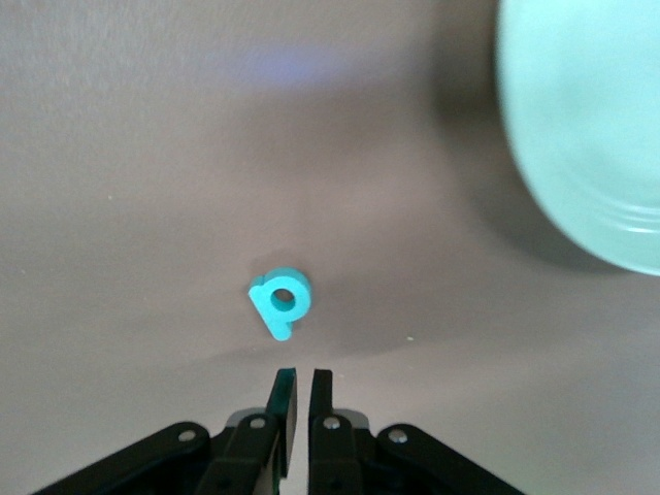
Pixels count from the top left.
Prompt: What distance is there between pixel <202, 357> and pixel <566, 307>?
A) 627 mm
B) 178 mm
C) 271 mm
D) 412 mm
Response: B)

Prompt: need distance pixel <25, 370> to pixel <99, 171>
A) 112 mm
B) 174 mm
Response: A)

Prompt: I'd like the distance from the camera to pixel <189, 198>.
A) 160 mm
B) 91 mm
Response: A)

Prompt: What is the depth value of pixel <141, 229>?
A) 302 mm
B) 164 mm
Response: B)

